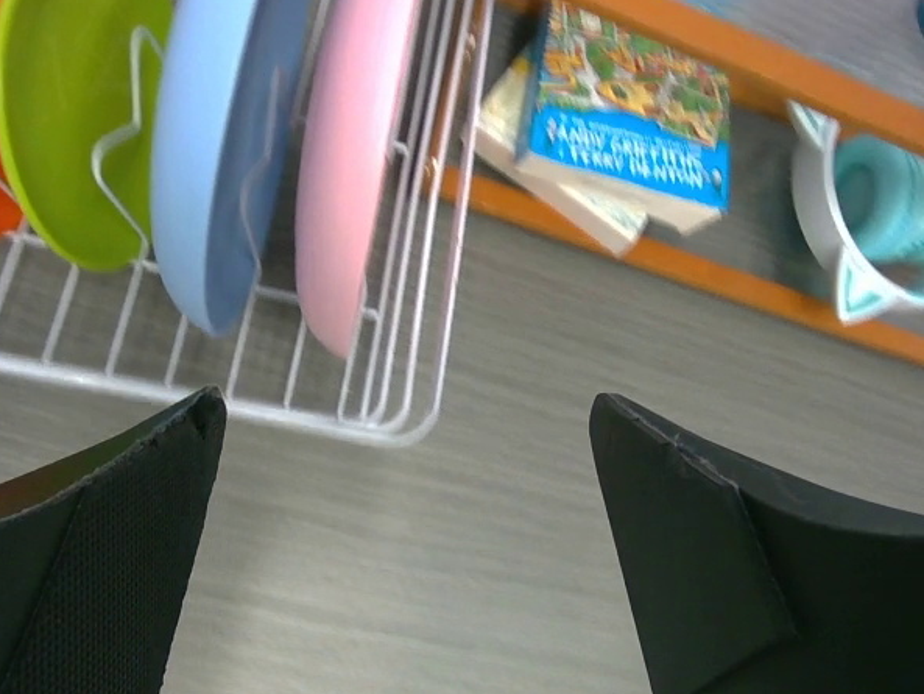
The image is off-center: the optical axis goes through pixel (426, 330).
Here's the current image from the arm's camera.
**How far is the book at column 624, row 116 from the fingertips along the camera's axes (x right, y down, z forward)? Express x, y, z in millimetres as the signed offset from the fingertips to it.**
(126, -151, 229)

